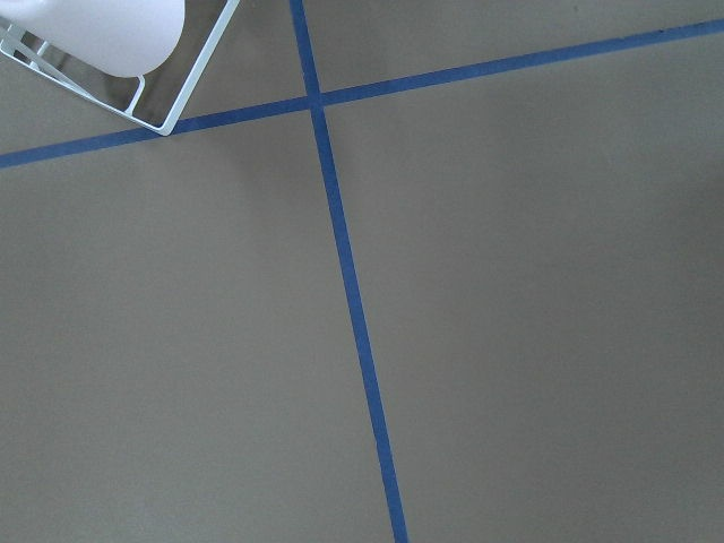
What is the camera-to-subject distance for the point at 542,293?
1.275 ft

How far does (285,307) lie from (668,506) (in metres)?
0.32

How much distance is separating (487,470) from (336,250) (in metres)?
0.20

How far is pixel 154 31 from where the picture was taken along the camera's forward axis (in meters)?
0.28

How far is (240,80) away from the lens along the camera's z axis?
1.276ft

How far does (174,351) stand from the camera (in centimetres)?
38.3

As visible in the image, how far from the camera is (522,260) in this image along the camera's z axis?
389mm

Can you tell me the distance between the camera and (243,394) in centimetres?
38.3

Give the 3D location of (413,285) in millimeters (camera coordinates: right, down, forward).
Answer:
(37, 8, 387)

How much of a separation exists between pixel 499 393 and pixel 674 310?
14.5cm

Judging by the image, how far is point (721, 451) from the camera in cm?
38.8

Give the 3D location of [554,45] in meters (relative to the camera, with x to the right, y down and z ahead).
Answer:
(0.144, -0.171, 0.393)

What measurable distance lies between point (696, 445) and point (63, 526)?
0.47 m

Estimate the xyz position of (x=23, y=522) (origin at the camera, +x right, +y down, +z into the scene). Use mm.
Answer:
(-245, 179, 378)

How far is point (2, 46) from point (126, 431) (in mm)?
292

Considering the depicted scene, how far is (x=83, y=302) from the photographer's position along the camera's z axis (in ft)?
1.25

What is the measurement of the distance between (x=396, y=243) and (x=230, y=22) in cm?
20.5

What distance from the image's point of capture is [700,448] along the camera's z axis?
38.7cm
